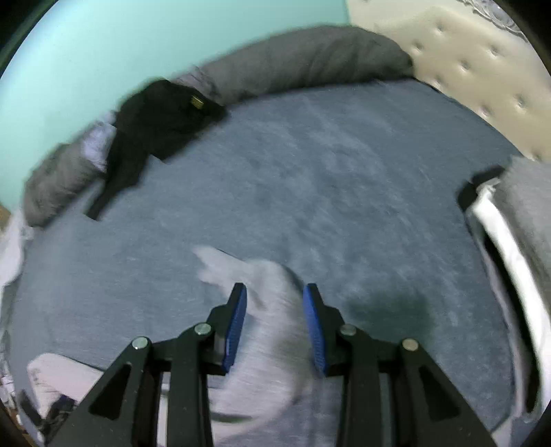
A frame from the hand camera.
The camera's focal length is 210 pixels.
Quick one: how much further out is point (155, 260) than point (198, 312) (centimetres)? I'd say 6 cm.
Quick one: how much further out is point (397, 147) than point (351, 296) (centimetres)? I'd say 11 cm.
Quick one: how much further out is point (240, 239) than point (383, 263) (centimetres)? I'd say 6 cm.
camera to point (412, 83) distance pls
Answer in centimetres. That's 43 cm.
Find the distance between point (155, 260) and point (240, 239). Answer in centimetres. It's about 15 cm.
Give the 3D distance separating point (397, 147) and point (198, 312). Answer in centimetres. About 42 cm apart.
